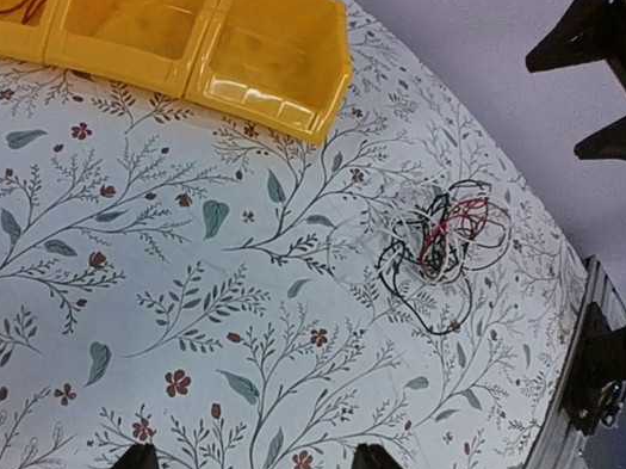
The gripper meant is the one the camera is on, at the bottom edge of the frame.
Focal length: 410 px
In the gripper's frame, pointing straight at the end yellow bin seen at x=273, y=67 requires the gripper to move up.
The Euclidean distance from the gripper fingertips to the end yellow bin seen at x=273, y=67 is 38.5 centimetres.
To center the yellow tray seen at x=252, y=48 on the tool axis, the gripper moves 0.5 centimetres left and 11.9 centimetres up.
